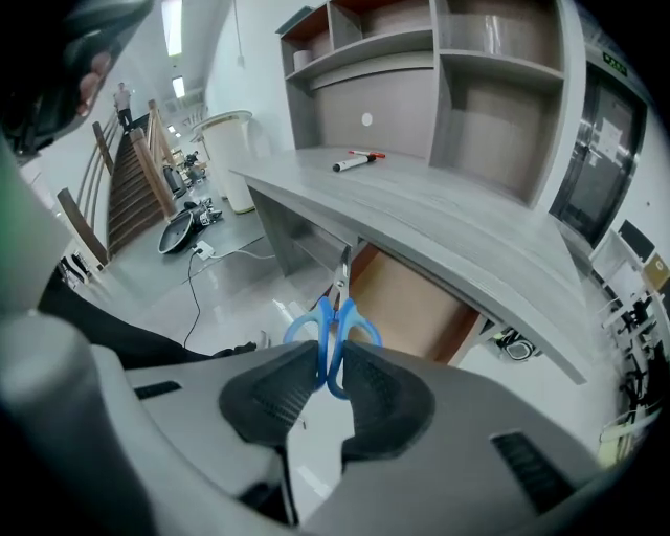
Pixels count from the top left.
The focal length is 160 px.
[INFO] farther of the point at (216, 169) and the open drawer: The point at (216, 169).
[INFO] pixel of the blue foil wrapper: Blue foil wrapper not found.
